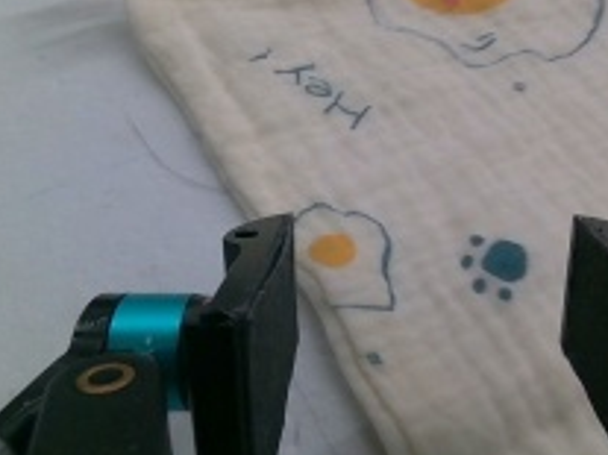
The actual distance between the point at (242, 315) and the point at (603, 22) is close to 17.1cm.
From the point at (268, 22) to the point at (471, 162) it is 7.2cm.
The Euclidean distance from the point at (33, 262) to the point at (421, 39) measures 11.7cm.
